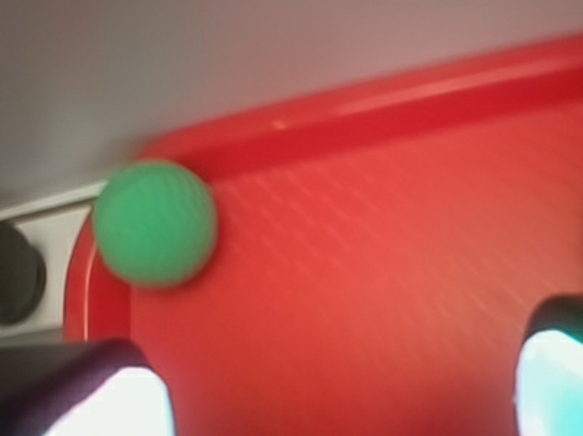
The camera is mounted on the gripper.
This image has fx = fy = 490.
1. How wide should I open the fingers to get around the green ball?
4cm
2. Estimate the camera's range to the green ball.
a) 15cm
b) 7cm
a
